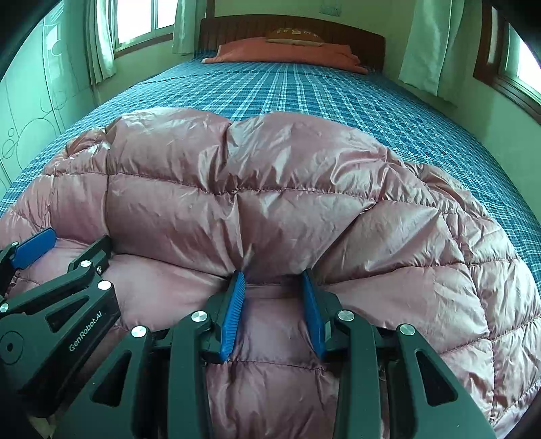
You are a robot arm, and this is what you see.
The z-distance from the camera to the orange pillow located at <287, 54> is 906 mm.
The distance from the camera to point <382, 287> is 93 mm.
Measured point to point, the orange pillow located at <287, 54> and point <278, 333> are 1337 mm apart.
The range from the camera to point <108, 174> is 112 mm.
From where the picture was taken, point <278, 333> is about 89 mm away.
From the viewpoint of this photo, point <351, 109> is 351 mm away.
